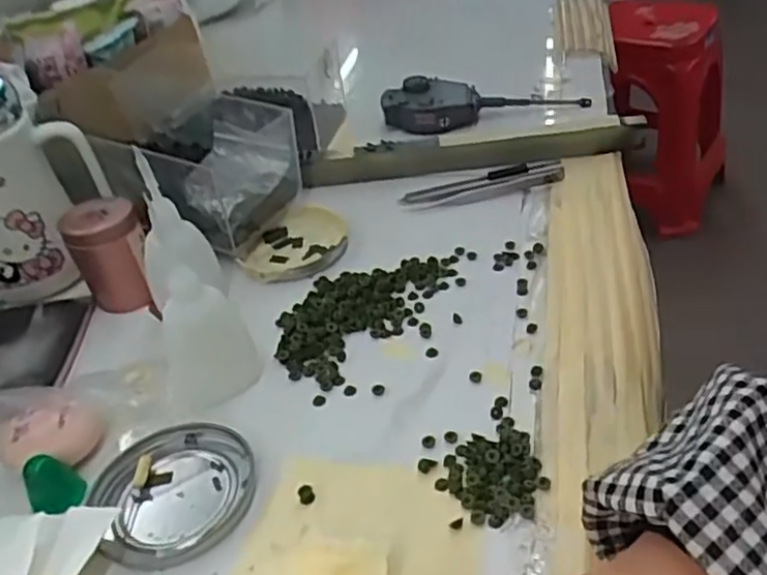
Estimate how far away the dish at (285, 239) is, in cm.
52.3
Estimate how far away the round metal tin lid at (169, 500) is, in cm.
36.1
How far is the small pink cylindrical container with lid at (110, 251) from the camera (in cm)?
47.3
